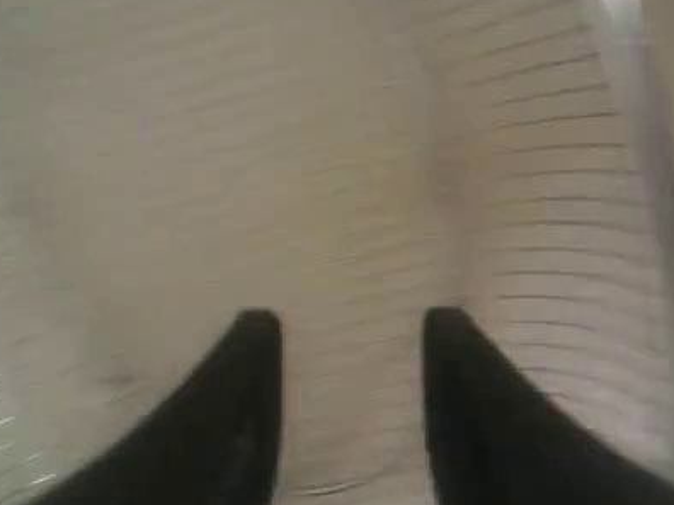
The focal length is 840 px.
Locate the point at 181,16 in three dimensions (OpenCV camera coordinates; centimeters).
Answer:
(-4.4, -6.7, 23.5)

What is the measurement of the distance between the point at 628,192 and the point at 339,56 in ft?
0.29

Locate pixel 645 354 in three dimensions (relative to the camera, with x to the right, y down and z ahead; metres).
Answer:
(0.085, 0.028, 0.232)

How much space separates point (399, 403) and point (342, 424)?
18mm

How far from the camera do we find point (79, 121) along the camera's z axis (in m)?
0.25

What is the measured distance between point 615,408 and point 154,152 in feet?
0.49

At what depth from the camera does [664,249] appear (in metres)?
0.23

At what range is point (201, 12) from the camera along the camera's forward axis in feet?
0.77

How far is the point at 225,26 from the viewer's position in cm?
23.4

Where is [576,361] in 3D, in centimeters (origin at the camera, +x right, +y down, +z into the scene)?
(6.7, 3.0, 23.6)

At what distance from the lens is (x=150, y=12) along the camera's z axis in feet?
0.78

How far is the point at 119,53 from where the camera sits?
24.1 centimetres

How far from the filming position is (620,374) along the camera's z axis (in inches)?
9.21

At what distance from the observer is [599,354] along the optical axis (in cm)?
23.4

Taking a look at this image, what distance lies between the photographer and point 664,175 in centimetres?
22.5
